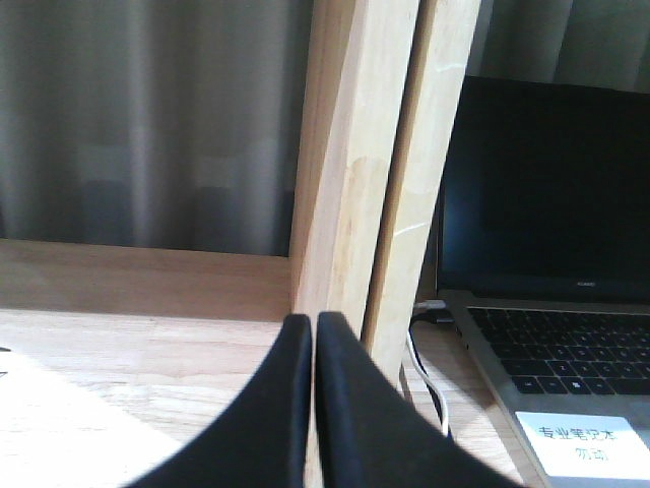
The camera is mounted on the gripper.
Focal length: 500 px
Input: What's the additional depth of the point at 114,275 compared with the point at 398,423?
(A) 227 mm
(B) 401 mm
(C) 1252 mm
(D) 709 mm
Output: B
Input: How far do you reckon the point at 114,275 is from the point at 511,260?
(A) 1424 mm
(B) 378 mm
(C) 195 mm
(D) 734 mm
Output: B
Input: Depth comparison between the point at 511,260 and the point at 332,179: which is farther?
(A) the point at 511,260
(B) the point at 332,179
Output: A
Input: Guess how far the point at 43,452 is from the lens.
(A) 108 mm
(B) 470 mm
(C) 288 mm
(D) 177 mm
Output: C
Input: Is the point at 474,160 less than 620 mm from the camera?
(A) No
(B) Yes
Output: B
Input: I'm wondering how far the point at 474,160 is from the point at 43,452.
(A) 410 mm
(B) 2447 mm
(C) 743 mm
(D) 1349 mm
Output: A
